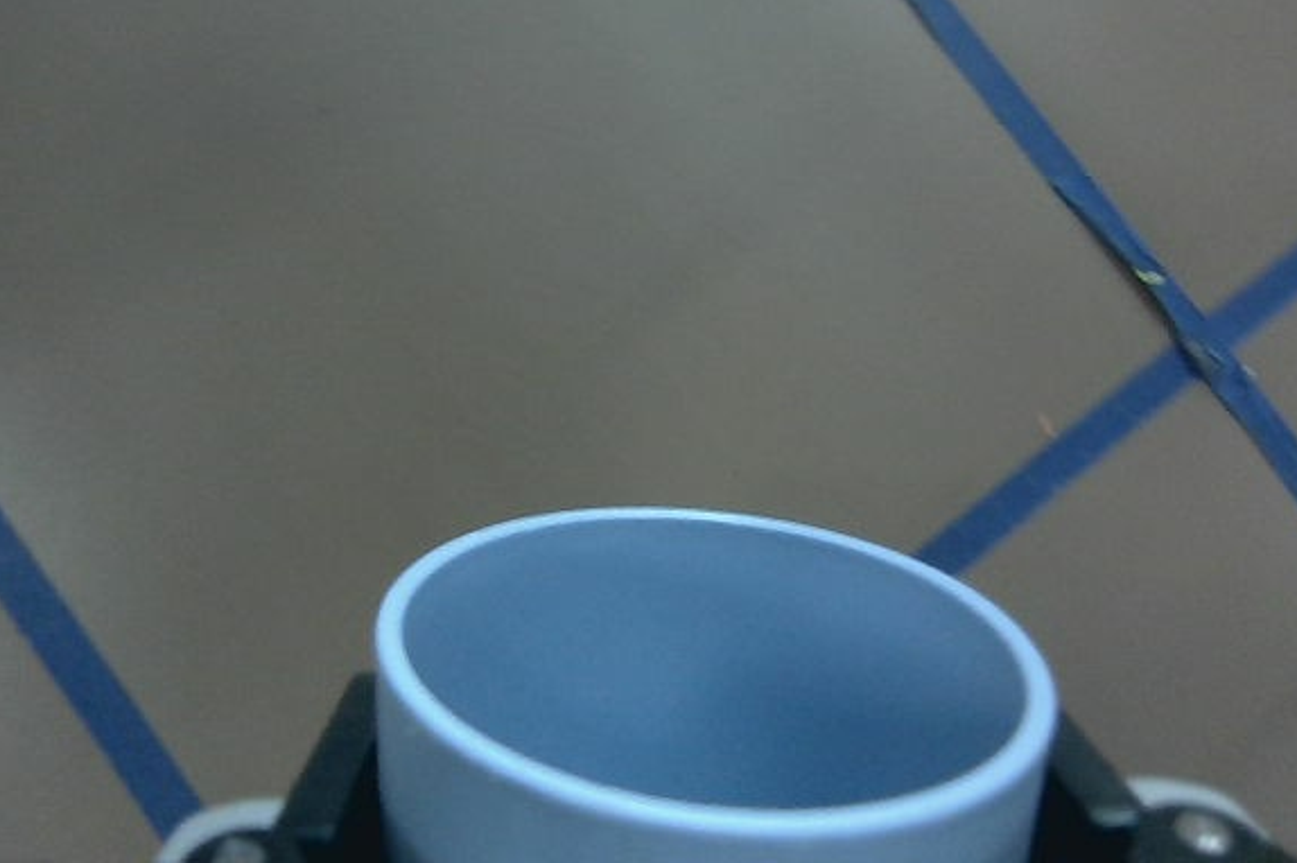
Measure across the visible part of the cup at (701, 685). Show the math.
True size: about 8.7 cm
Edge pixels: (378, 685), (1051, 685)
Size in pixels = 1051 - 378 = 673 px
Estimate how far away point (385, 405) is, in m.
0.22
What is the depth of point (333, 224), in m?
0.22
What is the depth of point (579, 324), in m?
0.23
